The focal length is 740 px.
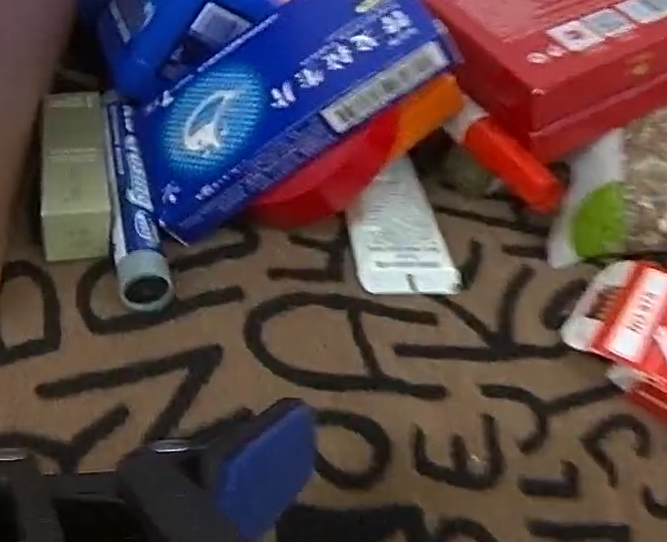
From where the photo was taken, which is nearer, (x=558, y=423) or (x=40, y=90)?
(x=558, y=423)

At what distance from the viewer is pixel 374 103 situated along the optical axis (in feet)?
0.766

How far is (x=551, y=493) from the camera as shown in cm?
21.8

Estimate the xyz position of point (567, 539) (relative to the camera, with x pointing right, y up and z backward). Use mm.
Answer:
(67, -83, -208)

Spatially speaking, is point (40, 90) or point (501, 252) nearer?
point (40, 90)

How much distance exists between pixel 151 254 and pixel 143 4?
0.104 m

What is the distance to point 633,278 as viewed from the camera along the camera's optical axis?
10.80 inches

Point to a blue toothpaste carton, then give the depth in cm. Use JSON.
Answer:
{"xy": [300, 91], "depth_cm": 23.5}

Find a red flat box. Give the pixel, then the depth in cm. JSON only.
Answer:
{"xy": [557, 11], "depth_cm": 26.9}

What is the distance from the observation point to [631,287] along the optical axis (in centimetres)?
27.1

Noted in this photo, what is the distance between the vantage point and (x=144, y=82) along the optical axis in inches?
10.61

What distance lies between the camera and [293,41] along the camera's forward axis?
0.245 metres

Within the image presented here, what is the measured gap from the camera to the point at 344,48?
23.3cm

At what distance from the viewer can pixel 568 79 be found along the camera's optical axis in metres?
0.247

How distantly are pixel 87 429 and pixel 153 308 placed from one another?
48mm

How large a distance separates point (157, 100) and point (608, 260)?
0.193 m

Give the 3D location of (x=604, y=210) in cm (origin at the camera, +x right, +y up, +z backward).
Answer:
(10.6, 2.4, -27.9)

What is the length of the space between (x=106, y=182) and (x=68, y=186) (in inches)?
0.51

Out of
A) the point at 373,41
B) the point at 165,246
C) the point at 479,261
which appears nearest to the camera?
the point at 373,41
